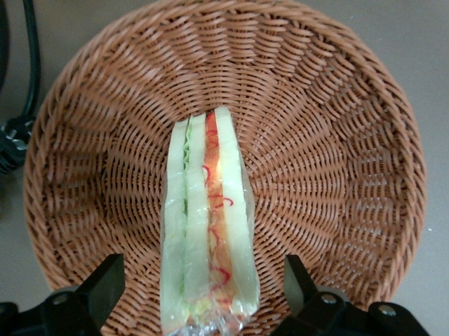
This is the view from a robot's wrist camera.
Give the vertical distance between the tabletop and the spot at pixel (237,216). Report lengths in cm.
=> 9.9
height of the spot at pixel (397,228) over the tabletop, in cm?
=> 5.5
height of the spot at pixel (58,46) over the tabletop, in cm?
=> 0.0
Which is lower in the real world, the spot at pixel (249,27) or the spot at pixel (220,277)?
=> spot at pixel (249,27)
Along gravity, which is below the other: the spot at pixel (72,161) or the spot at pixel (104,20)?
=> spot at pixel (104,20)
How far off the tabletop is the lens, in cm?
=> 25.2
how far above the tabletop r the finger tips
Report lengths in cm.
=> 9.3
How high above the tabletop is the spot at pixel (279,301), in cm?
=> 1.9
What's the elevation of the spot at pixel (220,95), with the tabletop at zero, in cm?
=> 1.6
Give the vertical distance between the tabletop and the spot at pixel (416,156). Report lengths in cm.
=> 5.8
